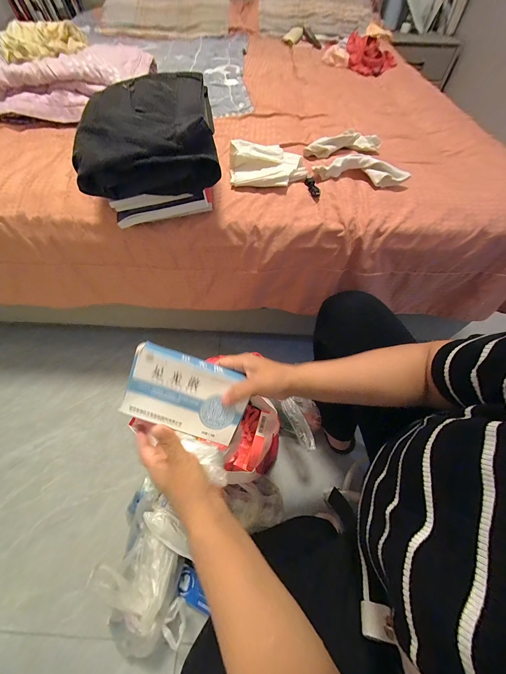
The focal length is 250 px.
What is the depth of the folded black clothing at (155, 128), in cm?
43.6
